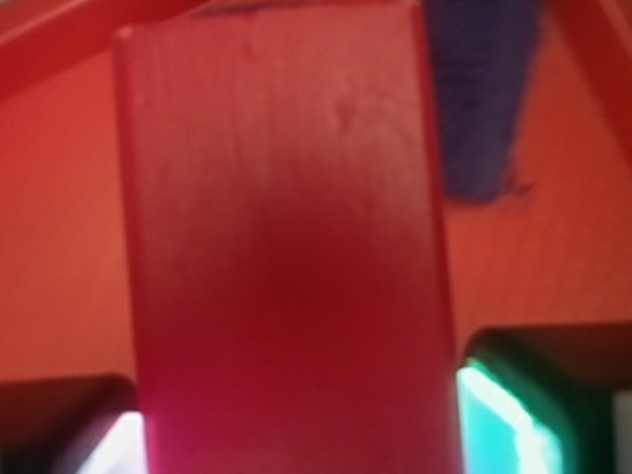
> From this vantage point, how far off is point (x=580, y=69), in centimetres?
17.3 cm
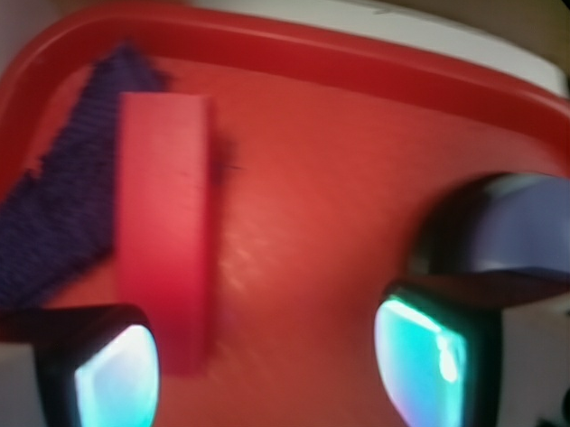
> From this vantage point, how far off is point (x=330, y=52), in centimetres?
12.6 cm
